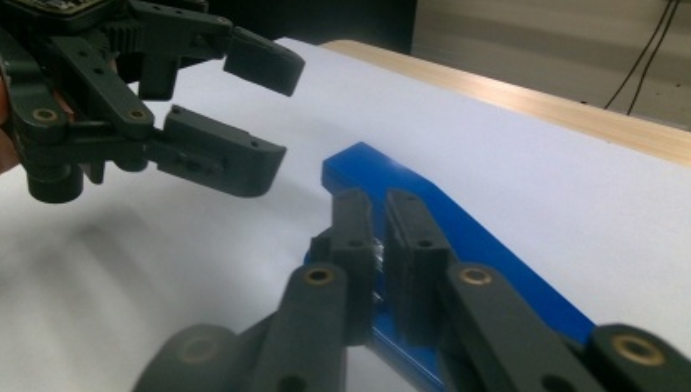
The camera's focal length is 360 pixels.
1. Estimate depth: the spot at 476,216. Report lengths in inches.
Estimated at 7.9 inches.
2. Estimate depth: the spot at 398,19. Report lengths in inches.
Estimated at 43.7 inches.
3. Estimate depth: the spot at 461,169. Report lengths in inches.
Estimated at 9.3 inches.
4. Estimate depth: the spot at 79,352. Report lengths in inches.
Estimated at 5.8 inches.
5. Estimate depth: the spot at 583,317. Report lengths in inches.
Estimated at 3.9 inches.
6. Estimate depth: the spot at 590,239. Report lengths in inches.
Estimated at 7.2 inches.
